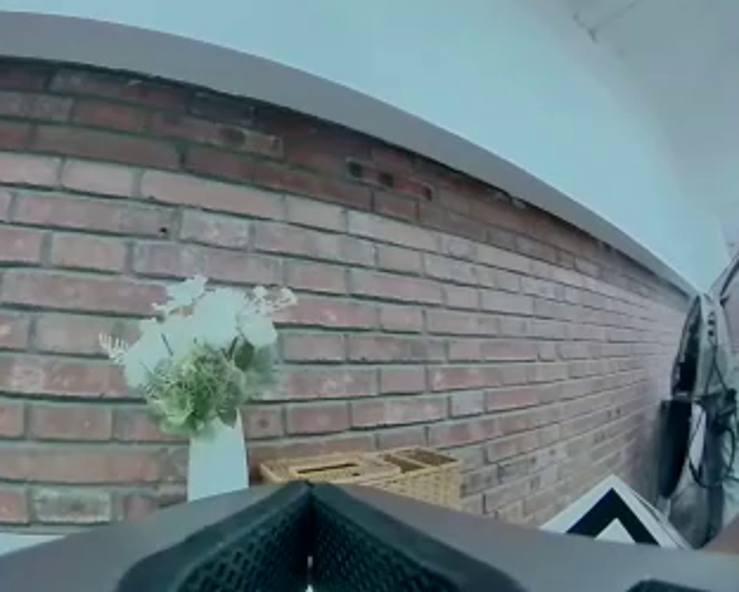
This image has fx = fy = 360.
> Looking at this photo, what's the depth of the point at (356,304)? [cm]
64.2cm
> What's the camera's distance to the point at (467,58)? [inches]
30.1in
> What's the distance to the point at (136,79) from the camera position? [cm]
46.8cm
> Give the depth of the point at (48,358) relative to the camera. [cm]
35.3cm
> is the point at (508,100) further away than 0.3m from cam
yep
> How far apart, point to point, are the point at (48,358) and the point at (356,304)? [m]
0.495m
